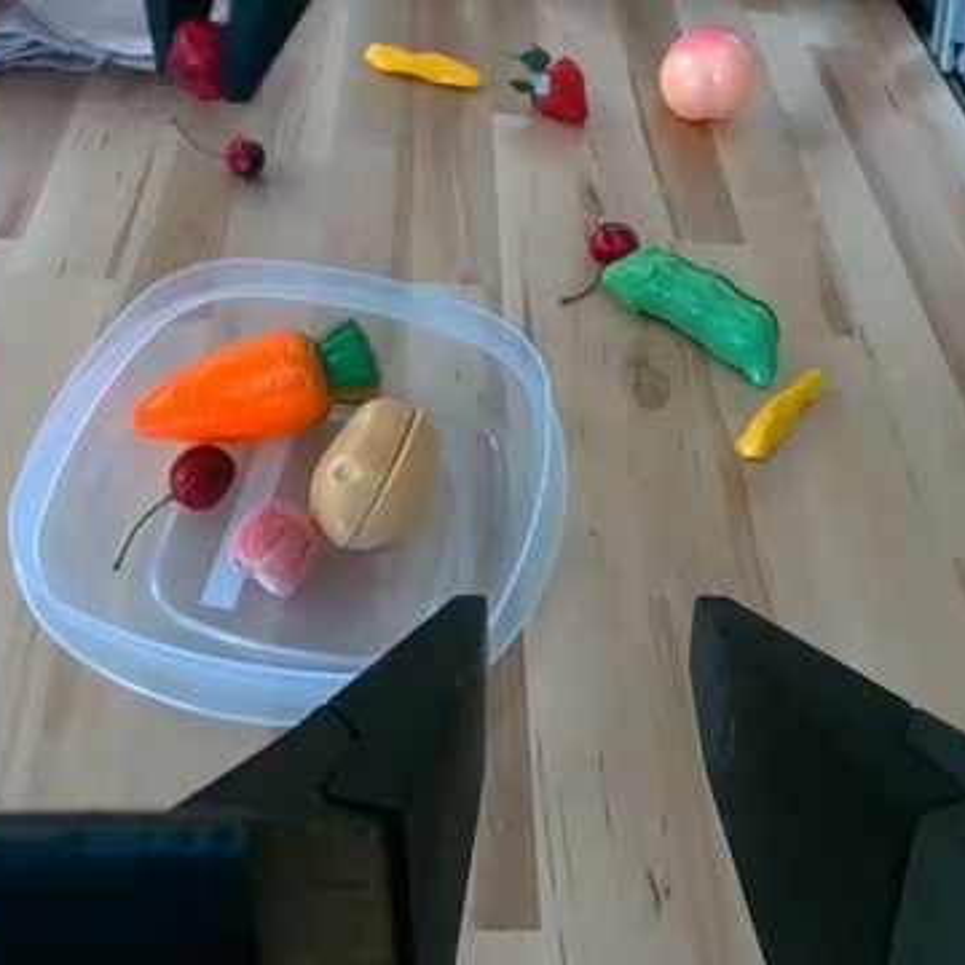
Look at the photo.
At a constant speed, which of the red cherry seen at column 612, row 242 or the tupperware would the camera reach later if heading straight for it? Answer: The red cherry.
To have a horizontal scan of the image reach the green pepper seen at column 666, row 290 before the tupperware, should it begin at the left or right edge? Answer: Right.
Which side should I shove the orange carrot from, right or left, so it slides out of the frame across the more distant side edge? Answer: Left.
If we want the green pepper seen at column 666, row 290 and the orange carrot less likely to touch, which way should the orange carrot be nudged sideways in the picture, right or left? Answer: Left.
If the image were cropped to keep only x < width / 2, would the tupperware be cut out? Answer: No.
